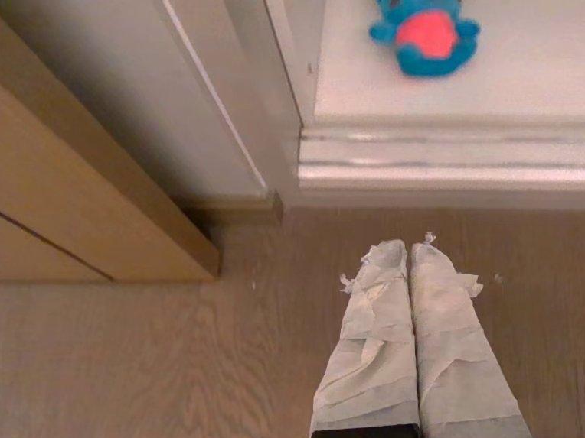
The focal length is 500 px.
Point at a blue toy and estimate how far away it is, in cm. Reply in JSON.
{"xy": [420, 27], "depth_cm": 66.2}
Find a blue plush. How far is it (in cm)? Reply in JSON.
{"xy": [420, 66], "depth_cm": 67.6}
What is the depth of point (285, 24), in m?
0.57
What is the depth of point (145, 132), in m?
0.56
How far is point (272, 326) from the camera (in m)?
0.71
